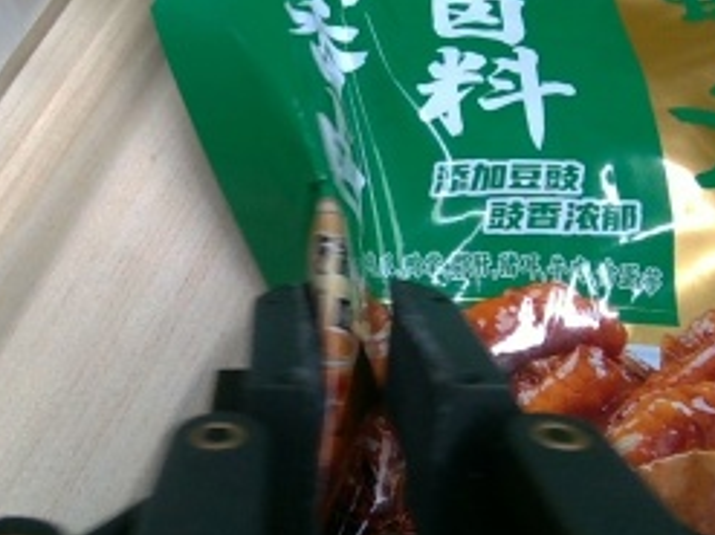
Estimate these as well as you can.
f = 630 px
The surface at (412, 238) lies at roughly 107mm from the camera.
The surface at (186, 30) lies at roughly 130mm from the camera.
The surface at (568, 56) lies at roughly 145mm from the camera.
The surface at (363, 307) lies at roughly 98mm from the camera.
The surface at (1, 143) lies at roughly 129mm from the camera.
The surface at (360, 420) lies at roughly 92mm from the camera.
